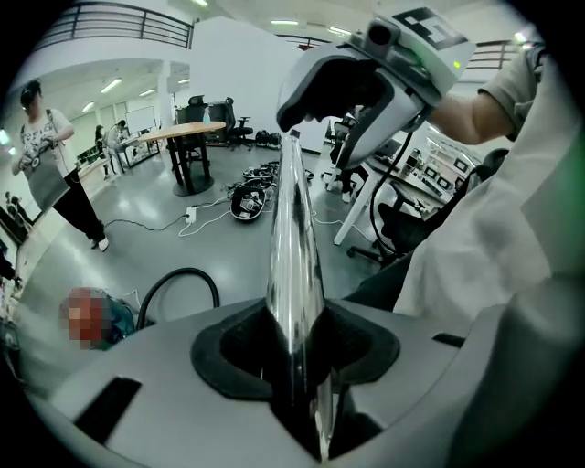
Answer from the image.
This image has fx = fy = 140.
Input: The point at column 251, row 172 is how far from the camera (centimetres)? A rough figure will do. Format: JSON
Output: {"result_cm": 180}
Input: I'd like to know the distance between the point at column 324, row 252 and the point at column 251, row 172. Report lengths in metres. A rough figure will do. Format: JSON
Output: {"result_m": 1.45}
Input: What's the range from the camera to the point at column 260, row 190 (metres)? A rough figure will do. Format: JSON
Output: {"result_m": 1.43}
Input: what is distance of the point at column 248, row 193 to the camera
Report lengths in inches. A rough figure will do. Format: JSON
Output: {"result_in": 55}
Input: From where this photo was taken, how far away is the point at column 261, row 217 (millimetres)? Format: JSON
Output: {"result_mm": 1379}
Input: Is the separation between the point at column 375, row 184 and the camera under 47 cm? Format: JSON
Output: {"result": false}
